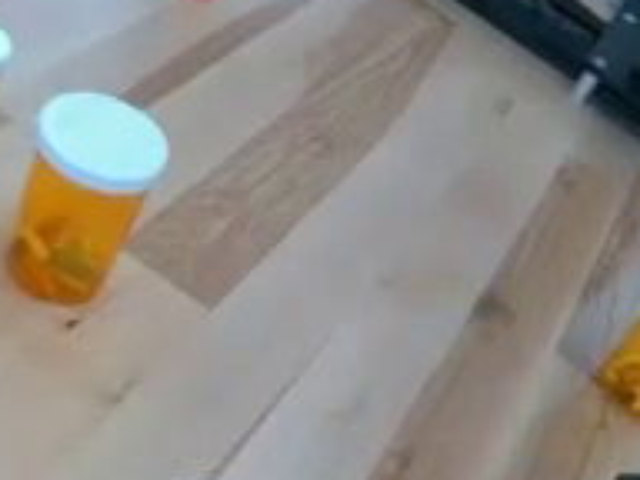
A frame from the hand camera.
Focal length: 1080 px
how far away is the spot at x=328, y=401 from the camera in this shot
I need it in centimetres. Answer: 42.2
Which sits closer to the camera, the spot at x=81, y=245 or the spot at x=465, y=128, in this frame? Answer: spot at x=81, y=245
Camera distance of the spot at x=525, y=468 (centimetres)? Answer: 44.4
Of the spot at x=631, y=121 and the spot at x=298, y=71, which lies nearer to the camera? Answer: spot at x=298, y=71
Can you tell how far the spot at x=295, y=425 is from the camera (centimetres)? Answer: 40.6
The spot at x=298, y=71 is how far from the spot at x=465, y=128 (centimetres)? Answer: 10.6
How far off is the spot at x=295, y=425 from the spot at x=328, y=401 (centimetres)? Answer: 2.2
